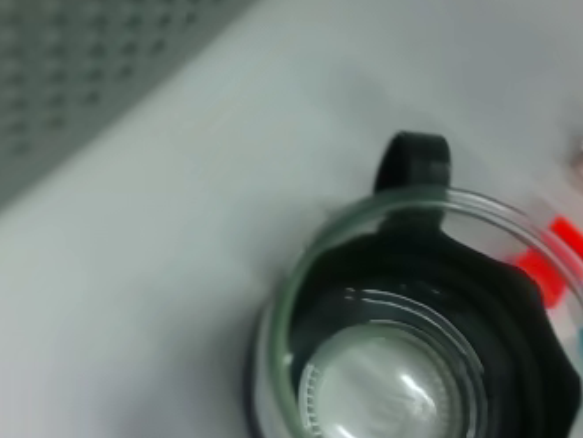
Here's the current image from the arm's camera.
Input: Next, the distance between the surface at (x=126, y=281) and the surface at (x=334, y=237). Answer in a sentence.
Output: That's roughly 0.057 meters.
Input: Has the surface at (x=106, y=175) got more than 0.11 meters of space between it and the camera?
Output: Yes
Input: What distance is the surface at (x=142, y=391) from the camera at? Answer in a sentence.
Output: The camera is 0.250 meters from the surface at (x=142, y=391).
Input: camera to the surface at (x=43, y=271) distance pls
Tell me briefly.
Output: Close to 0.256 meters.
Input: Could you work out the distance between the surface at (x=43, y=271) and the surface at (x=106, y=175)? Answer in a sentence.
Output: I get 0.030 meters.
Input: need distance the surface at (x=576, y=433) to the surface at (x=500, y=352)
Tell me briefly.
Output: Approximately 0.027 meters.
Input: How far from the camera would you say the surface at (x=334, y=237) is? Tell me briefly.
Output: 0.233 meters or so.
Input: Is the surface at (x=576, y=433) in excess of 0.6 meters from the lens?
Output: No
